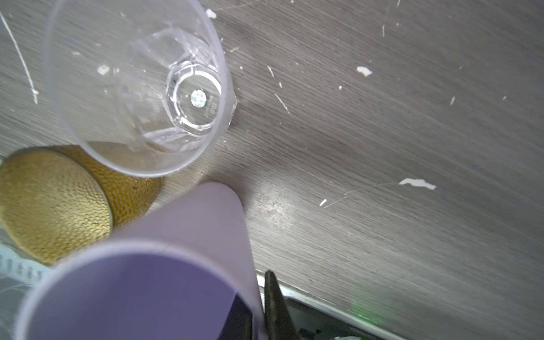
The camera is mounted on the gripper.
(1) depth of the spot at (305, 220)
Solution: 194 mm
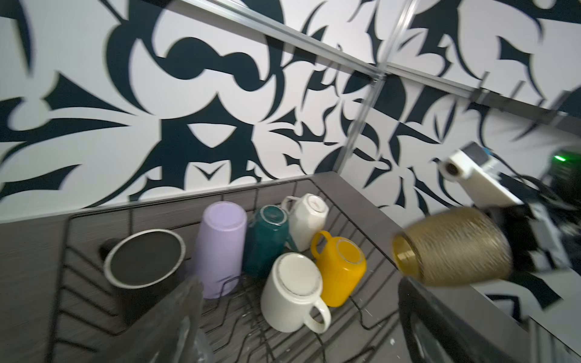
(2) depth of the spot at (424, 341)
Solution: 77 mm
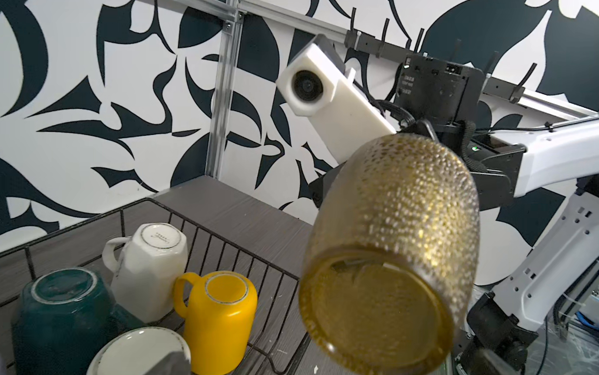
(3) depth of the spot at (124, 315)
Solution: 319 mm
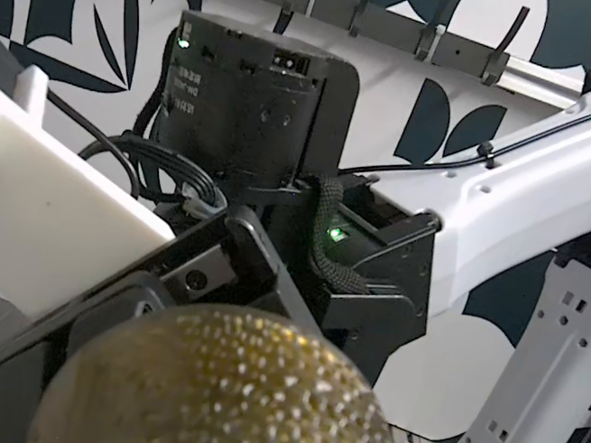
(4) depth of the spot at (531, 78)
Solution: 710 mm
